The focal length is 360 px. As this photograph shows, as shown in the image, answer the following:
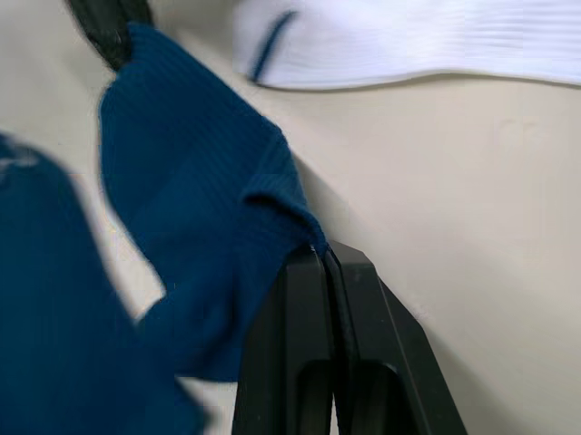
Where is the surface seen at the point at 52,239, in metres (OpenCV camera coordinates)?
(-0.109, 0.011, 0.162)

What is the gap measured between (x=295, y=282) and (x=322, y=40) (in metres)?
0.15

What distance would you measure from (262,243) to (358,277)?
44mm

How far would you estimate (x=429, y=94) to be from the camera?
158mm

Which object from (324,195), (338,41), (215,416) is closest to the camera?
(215,416)

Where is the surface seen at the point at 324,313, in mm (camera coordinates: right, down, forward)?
(6, 17, 63)

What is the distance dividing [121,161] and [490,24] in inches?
7.01

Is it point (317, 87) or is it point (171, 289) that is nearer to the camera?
point (171, 289)

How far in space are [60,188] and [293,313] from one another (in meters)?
0.16

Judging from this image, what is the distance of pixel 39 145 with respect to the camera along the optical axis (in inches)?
7.49

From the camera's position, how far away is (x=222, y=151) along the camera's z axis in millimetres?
138

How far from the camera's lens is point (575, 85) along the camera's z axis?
0.15 m

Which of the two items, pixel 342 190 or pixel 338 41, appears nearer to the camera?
pixel 342 190

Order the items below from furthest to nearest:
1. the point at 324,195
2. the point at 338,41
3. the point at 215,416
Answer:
the point at 338,41 > the point at 324,195 > the point at 215,416

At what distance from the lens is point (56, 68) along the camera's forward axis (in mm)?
212

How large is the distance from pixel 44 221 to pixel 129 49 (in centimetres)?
9.0

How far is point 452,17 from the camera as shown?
0.536 feet

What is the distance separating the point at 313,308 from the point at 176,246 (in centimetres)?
8.7

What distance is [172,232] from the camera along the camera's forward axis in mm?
138

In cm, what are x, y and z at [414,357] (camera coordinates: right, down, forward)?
(2.1, 2.4, 6.0)

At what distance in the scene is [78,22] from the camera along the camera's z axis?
164 mm

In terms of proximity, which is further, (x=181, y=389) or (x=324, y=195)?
(x=324, y=195)

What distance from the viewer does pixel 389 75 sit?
161mm
